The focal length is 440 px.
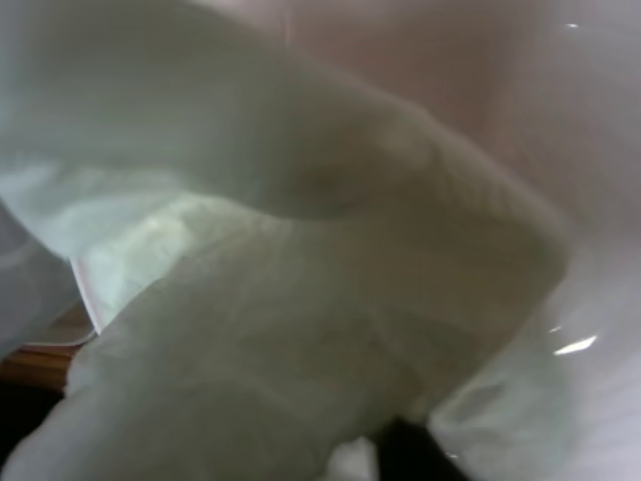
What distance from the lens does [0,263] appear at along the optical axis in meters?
0.135

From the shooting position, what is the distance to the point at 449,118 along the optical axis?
8.4 centimetres

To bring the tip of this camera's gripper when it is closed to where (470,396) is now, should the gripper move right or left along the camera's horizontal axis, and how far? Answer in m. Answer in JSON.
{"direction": "right", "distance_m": 0.034}

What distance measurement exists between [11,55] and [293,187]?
67mm

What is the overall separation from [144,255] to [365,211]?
0.056 metres

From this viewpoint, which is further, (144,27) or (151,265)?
(151,265)

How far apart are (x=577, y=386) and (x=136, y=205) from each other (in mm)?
113

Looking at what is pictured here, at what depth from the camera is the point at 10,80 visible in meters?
0.098

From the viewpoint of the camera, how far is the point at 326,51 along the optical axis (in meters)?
0.086

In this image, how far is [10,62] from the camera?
0.096 m

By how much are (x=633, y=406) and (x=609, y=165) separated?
0.191ft

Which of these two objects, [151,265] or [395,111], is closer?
[395,111]

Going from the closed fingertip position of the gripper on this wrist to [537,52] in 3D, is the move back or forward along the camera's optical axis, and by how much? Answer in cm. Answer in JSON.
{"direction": "back", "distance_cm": 1.9}

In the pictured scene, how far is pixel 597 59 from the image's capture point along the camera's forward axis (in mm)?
72

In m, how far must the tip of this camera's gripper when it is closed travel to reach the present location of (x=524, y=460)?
0.055

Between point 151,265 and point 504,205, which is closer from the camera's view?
point 504,205

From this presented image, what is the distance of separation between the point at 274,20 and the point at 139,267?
66 mm

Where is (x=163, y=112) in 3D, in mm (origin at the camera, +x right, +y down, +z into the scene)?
(-33, -27, 93)

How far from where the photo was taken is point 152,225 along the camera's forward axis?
0.107 metres

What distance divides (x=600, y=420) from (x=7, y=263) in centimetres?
16.8

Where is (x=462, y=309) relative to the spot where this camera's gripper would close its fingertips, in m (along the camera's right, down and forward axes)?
(0.028, -0.019, 0.000)

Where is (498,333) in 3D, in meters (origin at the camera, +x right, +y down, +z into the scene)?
(0.042, 0.022, 0.099)

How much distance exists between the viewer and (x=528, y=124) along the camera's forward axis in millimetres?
80

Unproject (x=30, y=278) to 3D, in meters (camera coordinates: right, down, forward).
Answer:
(-0.087, 0.011, 0.134)

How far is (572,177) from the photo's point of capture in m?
0.079
